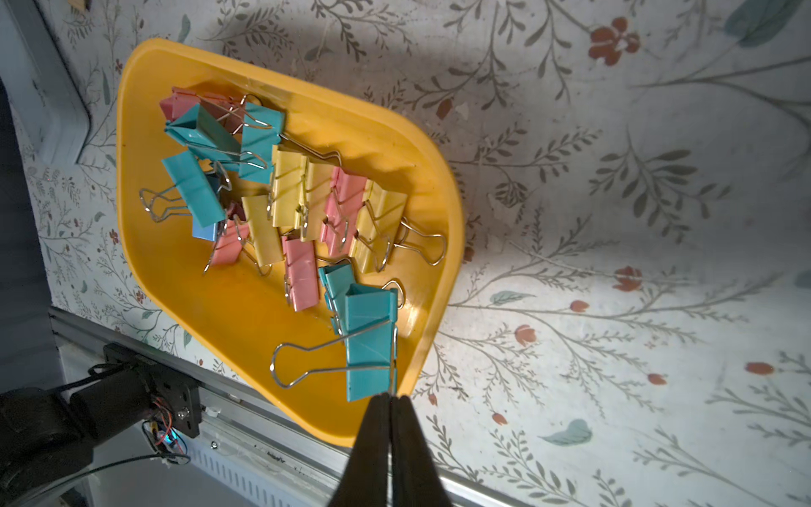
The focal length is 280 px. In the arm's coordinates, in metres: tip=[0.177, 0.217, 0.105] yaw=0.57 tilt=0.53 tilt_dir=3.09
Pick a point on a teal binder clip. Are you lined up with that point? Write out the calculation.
Teal binder clip: at (368, 342)
Where the gripper would land: (425, 363)
Offset right in the picture ≈ -0.041 m
Offset up in the picture ≈ -0.010 m (measured parallel to the ground, though from here the point appears above the landing spot)
Picture right, in the arm's axes = (cos(yaw), sin(yaw)) = (cos(0.57), sin(0.57)) = (0.842, 0.540)
Picture up, in the arm's axes = (-sin(yaw), cos(yaw)) = (-0.540, 0.842)
Move = offset right × picture right + offset up × picture up = -0.041 × (0.842, 0.540) + (-0.010) × (-0.540, 0.842) = (-0.029, -0.031) m
Target = tip + move = (0.177, 0.217) + (-0.029, -0.031) = (0.148, 0.186) m
Length of the move = √((-0.029)² + (-0.031)²) = 0.042 m
Lined up (within 0.02 m)? 0.042 ≥ 0.02, so no
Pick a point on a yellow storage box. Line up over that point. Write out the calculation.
Yellow storage box: at (220, 317)
Where the gripper would land: (425, 363)
Offset right in the picture ≈ -0.164 m
Offset up in the picture ≈ -0.016 m (measured parallel to the ground, though from here the point appears above the landing spot)
Picture right, in the arm's axes = (cos(yaw), sin(yaw)) = (cos(0.57), sin(0.57)) = (0.842, 0.540)
Picture up, in the arm's axes = (-sin(yaw), cos(yaw)) = (-0.540, 0.842)
Move = offset right × picture right + offset up × picture up = -0.164 × (0.842, 0.540) + (-0.016) × (-0.540, 0.842) = (-0.129, -0.102) m
Target = tip + move = (0.177, 0.217) + (-0.129, -0.102) = (0.048, 0.115) m
Length of the move = √((-0.129)² + (-0.102)²) = 0.164 m
Lined up before moving (within 0.02 m)? 0.164 ≥ 0.02, so no
